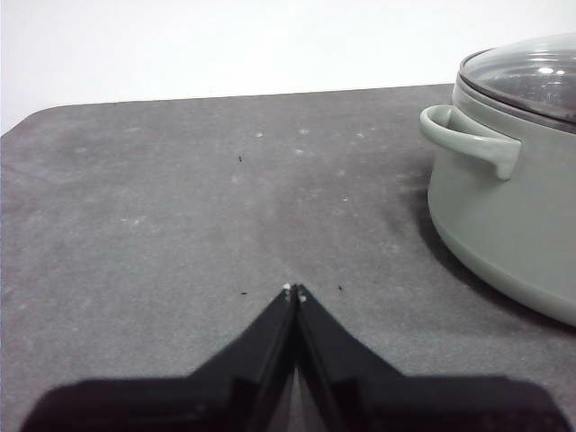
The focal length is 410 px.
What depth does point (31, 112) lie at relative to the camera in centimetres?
75.1

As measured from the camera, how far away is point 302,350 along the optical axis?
0.343ft

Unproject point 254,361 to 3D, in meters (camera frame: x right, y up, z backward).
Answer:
(-0.008, -0.030, -0.084)

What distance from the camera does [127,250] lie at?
0.357 m

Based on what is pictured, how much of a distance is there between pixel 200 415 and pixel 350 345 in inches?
1.83

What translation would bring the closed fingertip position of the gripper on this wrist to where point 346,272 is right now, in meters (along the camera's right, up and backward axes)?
(0.041, -0.018, -0.194)

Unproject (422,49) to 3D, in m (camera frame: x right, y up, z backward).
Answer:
(0.236, 0.307, -0.756)

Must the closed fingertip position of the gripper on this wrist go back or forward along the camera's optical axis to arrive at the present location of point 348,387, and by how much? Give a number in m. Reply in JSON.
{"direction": "back", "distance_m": 0.071}

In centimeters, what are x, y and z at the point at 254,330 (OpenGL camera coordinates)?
(-1.0, -2.8, -9.8)

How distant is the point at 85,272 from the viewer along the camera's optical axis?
333mm

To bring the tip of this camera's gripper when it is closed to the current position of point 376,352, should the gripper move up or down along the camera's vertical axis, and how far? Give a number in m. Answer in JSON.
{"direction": "down", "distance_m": 0.059}

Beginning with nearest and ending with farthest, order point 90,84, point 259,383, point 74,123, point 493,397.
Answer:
point 493,397 → point 259,383 → point 74,123 → point 90,84

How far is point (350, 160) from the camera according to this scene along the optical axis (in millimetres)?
509

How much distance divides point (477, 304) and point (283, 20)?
1.968 ft

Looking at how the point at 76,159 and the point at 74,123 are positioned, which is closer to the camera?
the point at 76,159

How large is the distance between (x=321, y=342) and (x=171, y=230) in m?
0.315

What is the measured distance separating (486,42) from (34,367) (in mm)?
831

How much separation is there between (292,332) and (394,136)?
50.2 cm

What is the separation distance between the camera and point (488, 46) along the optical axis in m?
0.762

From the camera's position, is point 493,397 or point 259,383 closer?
point 493,397

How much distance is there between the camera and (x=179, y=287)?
0.315 metres

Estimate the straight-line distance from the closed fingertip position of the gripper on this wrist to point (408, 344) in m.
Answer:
0.161

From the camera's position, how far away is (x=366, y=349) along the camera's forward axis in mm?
90

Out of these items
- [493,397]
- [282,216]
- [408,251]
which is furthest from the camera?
[282,216]

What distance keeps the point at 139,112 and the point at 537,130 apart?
0.628m

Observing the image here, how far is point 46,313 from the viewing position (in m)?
0.295
